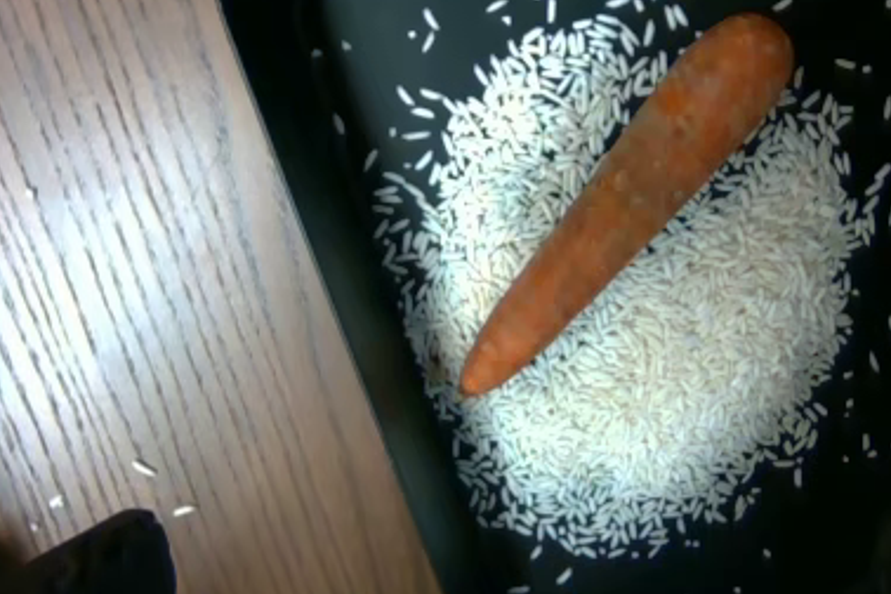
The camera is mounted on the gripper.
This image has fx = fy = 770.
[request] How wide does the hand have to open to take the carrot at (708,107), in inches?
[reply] It's about 0.9 in across.
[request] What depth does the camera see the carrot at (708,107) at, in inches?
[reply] I'd say 7.6 in.
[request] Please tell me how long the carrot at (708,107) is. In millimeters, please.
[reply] Looks like 127 mm.
